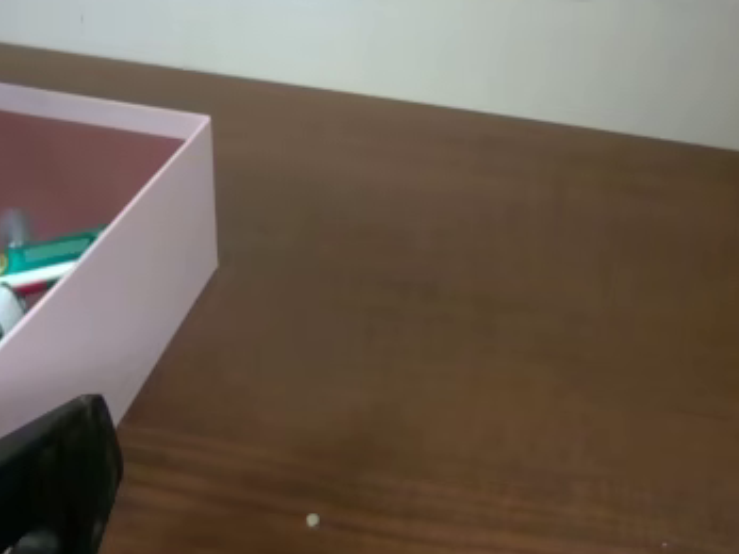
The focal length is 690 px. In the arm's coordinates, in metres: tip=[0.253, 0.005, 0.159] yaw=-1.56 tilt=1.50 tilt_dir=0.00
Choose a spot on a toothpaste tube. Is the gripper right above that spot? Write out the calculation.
Toothpaste tube: at (26, 267)
Where the gripper would land: below the picture
Offset right in the picture ≈ -0.190 m
Offset up in the picture ≈ 0.203 m
Picture right, in the arm's axes = (cos(yaw), sin(yaw)) = (cos(-1.56), sin(-1.56)) = (0.011, -1.000)
Picture up, in the arm's axes = (-sin(yaw), cos(yaw)) = (1.000, 0.011)
Move = offset right * picture right + offset up * picture up = -0.190 * (0.011, -1.000) + 0.203 * (1.000, 0.011) = (0.201, 0.192) m
New position = tip + move = (0.253, 0.005) + (0.201, 0.192) = (0.454, 0.197) m
Distance to move = sqrt(0.201^2 + 0.192^2) = 0.278 m
Lined up (within 0.02 m)? 0.278 >= 0.02, so no
